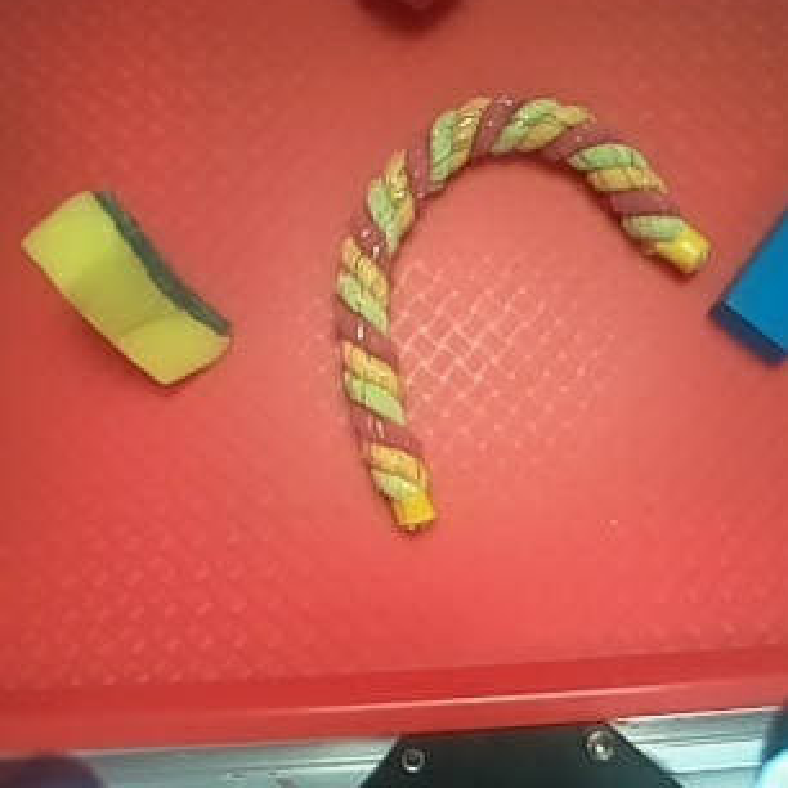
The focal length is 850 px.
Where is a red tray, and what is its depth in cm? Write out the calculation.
Pixel: (446, 629)
Opposite edges: (404, 21), (438, 726)
Size in pixels = sqrt((438 - 404)^2 + (726 - 21)^2) = 706 px
Physical size ≈ 24.1 cm
Depth = focal length * physical size / size in pixels = 850 * 24.1 / 706 = 29.0 cm
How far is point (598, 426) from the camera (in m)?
0.285
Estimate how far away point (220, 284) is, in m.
0.286
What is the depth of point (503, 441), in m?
0.284
